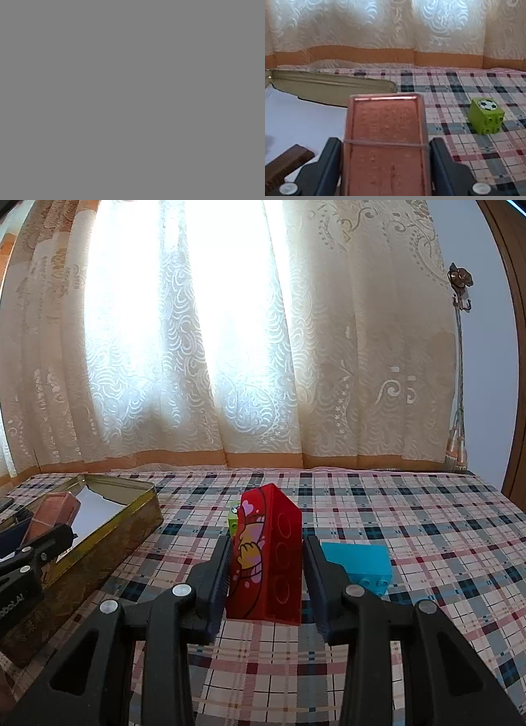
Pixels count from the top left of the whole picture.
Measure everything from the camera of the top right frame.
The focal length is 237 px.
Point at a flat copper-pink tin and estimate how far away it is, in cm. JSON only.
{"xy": [386, 164], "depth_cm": 10.4}
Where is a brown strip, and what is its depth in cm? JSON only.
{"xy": [268, 175], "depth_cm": 16.7}
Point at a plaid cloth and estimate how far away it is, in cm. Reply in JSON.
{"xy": [507, 186], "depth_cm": 19.5}
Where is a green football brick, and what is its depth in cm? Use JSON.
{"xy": [486, 113], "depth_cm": 26.2}
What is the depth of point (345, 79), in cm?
30.4
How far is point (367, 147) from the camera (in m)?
0.110
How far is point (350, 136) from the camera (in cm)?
11.4
